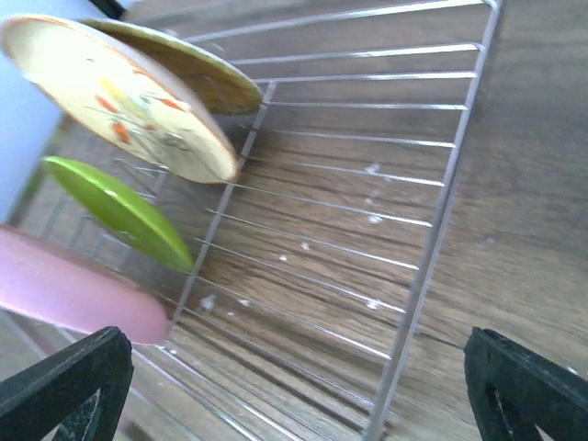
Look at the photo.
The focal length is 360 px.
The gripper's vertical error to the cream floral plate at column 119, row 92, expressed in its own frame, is 4 centimetres up.
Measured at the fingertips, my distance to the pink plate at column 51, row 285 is 18 centimetres.
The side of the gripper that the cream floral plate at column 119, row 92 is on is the left.
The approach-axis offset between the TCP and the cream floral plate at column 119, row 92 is 24 centimetres.
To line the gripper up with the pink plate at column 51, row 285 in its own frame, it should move 14 centimetres left and 5 centimetres down.
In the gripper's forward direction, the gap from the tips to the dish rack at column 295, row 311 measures 16 centimetres.
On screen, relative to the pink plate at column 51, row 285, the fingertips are lower.
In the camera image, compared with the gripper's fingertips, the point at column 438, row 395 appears lower.
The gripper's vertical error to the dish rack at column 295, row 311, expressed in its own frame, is 12 centimetres down.
